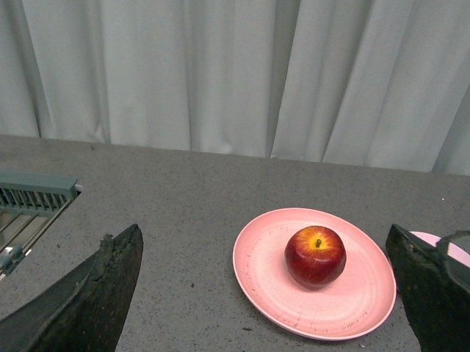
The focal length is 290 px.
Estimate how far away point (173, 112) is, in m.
0.691
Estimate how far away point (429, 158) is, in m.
0.697
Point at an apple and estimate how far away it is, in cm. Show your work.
Location: (313, 252)
Opposite edges: (287, 270), (342, 243)
Apparent size = sqrt((342 - 287)^2 + (270 - 243)^2) = 61 px
True size ≈ 8.1 cm
Depth = focal length * true size / apparent size = 290 * 8.1 / 61 = 38.5 cm
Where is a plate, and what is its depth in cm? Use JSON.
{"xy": [348, 308], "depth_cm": 38.7}
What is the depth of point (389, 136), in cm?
67.8
